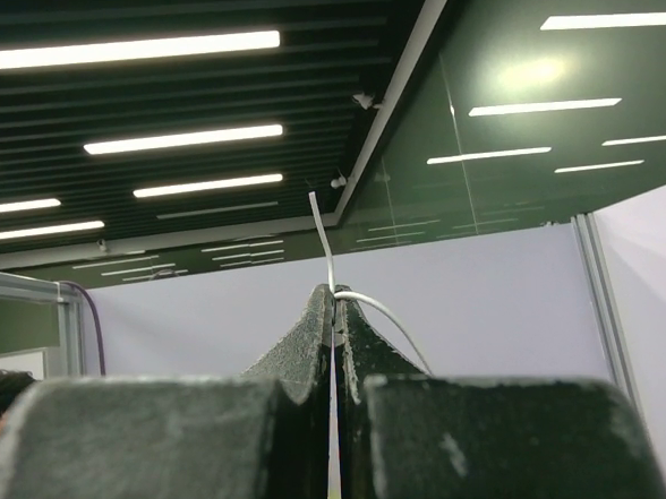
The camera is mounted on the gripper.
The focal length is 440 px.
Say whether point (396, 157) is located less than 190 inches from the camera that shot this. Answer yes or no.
Yes.
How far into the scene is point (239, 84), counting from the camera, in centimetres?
Roughly 215.3 centimetres.
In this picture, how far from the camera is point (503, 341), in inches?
Roughly 33.1 inches.
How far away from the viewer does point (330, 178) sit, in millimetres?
Roughly 3690 millimetres.
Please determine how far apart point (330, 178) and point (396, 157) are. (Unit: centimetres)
Roughly 123.5 centimetres.
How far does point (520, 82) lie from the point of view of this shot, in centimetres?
Roughly 131.5 centimetres.
